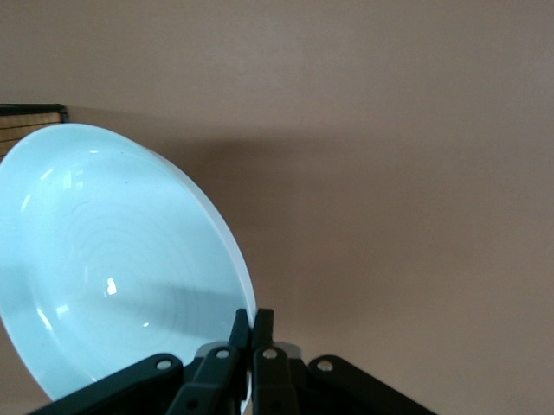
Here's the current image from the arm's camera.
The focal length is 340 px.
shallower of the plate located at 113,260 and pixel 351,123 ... The plate located at 113,260
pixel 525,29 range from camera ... 43cm
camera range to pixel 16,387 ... 58cm
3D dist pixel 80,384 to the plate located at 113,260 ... 8cm
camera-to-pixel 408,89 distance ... 45cm
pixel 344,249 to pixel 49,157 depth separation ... 37cm
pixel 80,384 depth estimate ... 18cm
